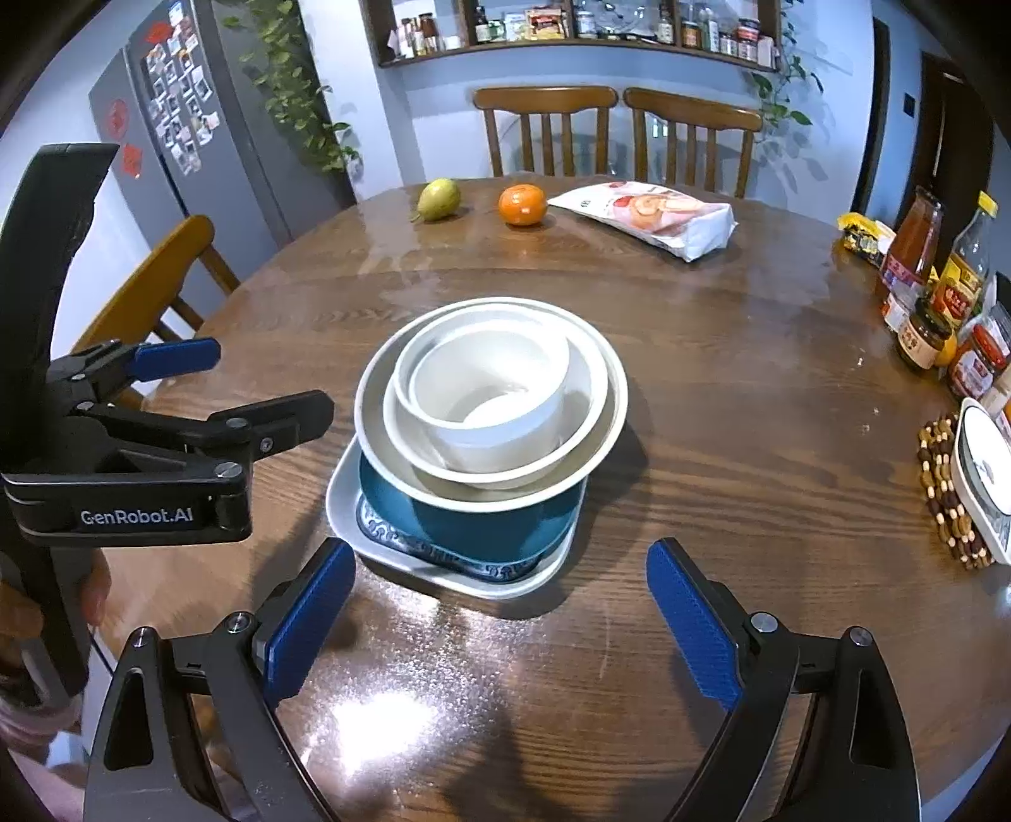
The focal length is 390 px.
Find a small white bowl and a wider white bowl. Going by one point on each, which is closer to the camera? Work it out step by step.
Small white bowl: at (486, 384), depth ≈ 22.6 cm
Wider white bowl: at (587, 454), depth ≈ 17.1 cm
Comparison: 17.1 < 22.6
Closer to the camera: wider white bowl
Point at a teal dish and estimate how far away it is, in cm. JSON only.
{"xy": [503, 537], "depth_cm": 18.9}
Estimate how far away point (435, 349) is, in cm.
20.6
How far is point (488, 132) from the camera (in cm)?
95.8
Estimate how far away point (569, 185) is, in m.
0.52
